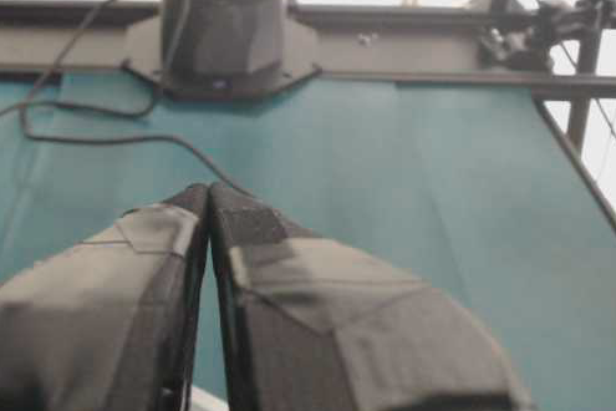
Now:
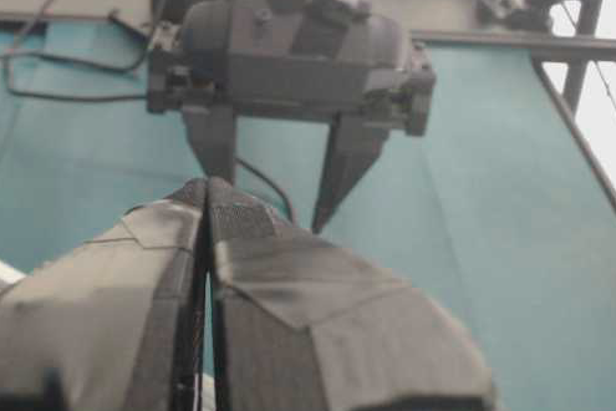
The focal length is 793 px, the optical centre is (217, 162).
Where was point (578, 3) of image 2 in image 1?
[576, 43]
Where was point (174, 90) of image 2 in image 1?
moved
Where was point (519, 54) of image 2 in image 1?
[520, 93]
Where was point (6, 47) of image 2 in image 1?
[23, 97]
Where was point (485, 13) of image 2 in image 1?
[486, 55]
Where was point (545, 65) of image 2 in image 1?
[547, 104]
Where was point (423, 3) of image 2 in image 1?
[425, 47]
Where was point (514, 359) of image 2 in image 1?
[525, 383]
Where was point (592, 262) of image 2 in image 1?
[599, 288]
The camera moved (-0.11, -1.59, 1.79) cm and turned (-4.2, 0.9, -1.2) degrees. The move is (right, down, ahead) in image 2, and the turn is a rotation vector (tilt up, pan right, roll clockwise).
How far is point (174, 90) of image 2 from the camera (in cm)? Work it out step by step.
Same point in image 1: it moved, so can't triangulate
Depth ≈ 42.0 cm
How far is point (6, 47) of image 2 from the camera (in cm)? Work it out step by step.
Same point in image 1: (23, 97)
Lens distortion: small
Corrected for the turn = (23, 97) rotated by (4.2, -0.9, 1.2) degrees = (10, 33)
Shift in y = 33 - 47 = -14 px
Pixels from centre = 33 - 162 = -129 px
Depth = (focal length * move down - pixels from centre * move ahead) / shift = (793 * (-1.59) - (-129) * 1.79) / (-14) = (-1260.87 - (-230.91)) / (-14) = -1029.96 / (-14) = 73.6 cm
